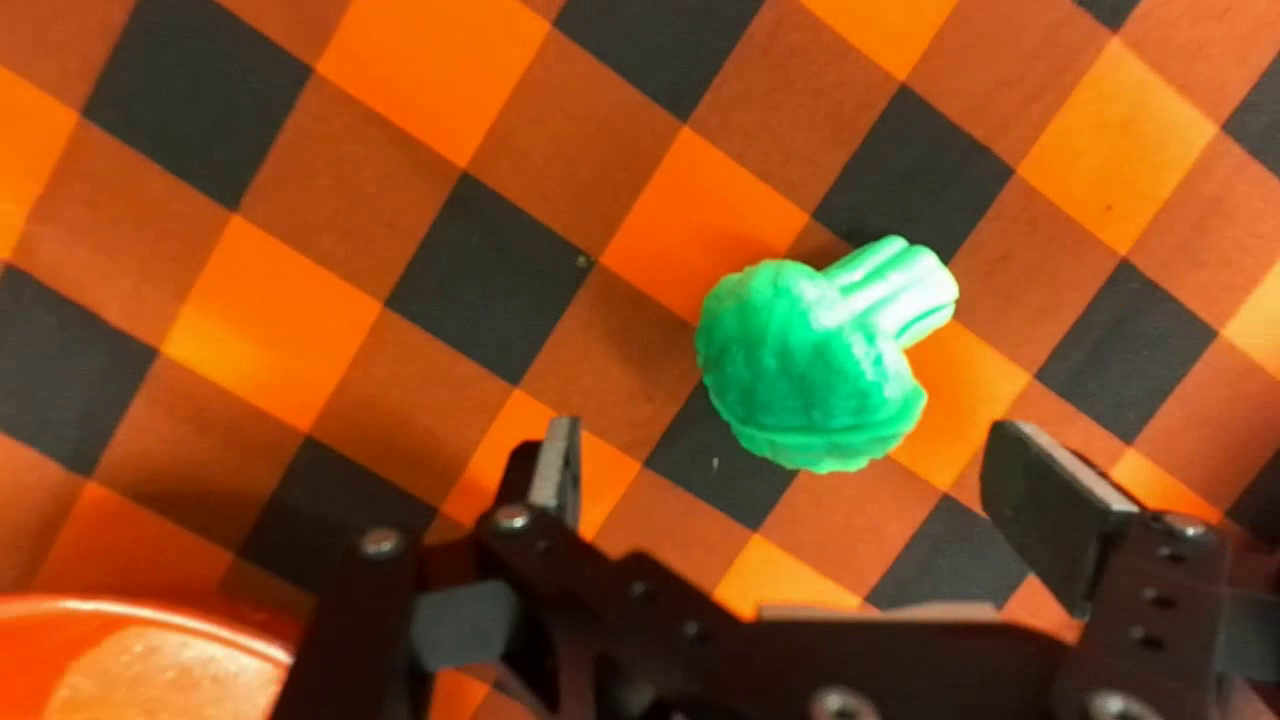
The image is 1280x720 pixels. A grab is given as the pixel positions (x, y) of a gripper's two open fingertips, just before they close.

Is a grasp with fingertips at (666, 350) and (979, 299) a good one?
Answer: Yes

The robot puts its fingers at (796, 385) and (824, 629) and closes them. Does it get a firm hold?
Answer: No

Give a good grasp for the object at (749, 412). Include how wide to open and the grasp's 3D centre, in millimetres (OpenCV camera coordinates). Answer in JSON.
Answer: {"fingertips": [[810, 212], [843, 481]], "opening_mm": 73, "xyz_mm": [48, -3, 192]}

